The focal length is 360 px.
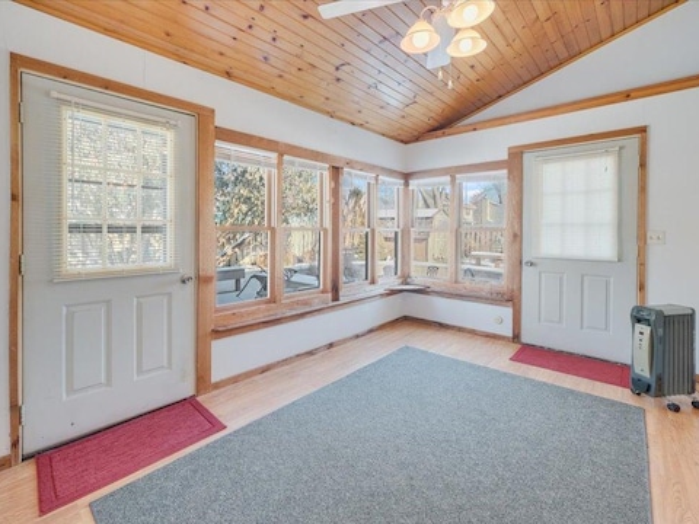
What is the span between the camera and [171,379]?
2672 millimetres

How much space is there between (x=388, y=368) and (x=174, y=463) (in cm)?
199

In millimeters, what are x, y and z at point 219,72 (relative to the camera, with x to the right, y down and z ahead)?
(-1056, -1531, 2889)

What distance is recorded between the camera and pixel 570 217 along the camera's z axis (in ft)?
13.0

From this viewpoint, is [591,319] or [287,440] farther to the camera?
[591,319]

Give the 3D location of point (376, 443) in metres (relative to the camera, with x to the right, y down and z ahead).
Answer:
(0.16, 1.12, 2.26)

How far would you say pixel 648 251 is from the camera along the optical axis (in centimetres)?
353

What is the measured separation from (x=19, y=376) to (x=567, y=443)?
129 inches

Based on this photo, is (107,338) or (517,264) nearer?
(107,338)

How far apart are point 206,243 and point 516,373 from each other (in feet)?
9.78

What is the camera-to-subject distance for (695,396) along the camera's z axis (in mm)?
3011

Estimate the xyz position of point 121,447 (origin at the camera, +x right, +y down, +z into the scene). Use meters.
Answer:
(-1.39, 1.13, 2.16)

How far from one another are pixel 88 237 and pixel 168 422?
4.39 ft

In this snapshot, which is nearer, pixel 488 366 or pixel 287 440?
pixel 287 440

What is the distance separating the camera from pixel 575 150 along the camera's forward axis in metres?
3.87

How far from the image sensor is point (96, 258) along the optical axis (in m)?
2.28

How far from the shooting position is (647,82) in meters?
3.62

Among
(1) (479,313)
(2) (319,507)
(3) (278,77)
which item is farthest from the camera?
(1) (479,313)

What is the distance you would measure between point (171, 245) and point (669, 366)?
151 inches

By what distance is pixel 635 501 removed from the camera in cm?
182

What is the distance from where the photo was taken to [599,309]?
381 centimetres

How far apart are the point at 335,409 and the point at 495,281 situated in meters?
2.89

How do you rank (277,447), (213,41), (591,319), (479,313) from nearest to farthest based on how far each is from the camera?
(277,447) < (213,41) < (591,319) < (479,313)
